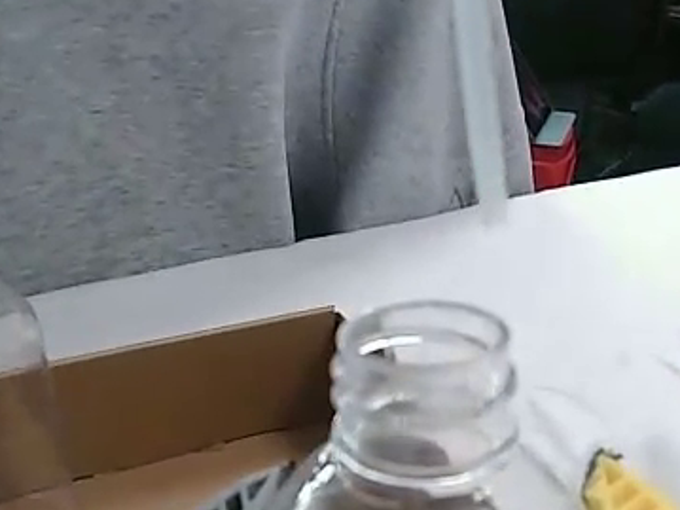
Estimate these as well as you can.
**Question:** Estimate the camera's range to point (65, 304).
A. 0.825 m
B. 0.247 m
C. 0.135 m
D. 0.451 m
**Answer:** D

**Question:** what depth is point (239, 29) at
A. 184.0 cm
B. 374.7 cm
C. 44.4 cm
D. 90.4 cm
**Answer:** C

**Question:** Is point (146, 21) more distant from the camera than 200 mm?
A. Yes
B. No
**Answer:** A

